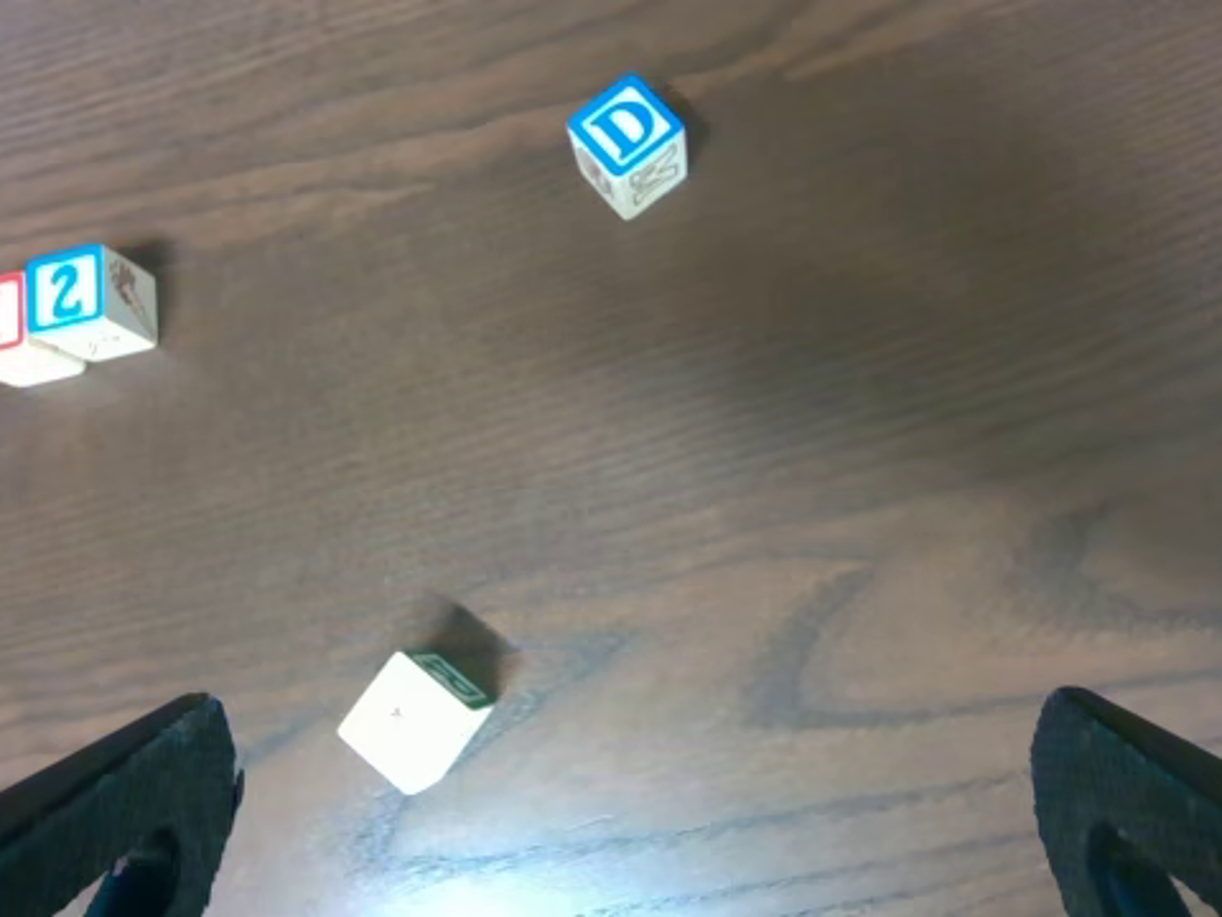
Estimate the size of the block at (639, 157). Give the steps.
Physical size ≈ 4.0 cm
Endpoints: (594, 99), (666, 191)
Size in pixels = √((666 - 594)² + (191 - 99)²) = 117 px
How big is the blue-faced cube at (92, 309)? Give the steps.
Physical size ≈ 4.2 cm
Endpoints: (89, 245), (95, 360)
Size in pixels = √((95 - 89)² + (360 - 245)²) = 115 px
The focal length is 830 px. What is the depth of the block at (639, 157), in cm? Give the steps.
Distance = focal length × physical size / size in pixels = 830 × 4.0 / 117 = 28.4 cm
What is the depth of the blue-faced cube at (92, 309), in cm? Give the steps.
Distance = focal length × physical size / size in pixels = 830 × 4.2 / 115 = 30.3 cm
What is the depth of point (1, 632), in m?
0.297
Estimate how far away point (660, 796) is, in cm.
26.0
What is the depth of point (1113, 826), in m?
0.077
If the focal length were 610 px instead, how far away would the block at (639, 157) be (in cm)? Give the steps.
Distance = focal length × physical size / size in pixels = 610 × 4.0 / 117 = 20.9 cm
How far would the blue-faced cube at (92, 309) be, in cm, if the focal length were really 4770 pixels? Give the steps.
Distance = focal length × physical size / size in pixels = 4770 × 4.2 / 115 = 174.2 cm
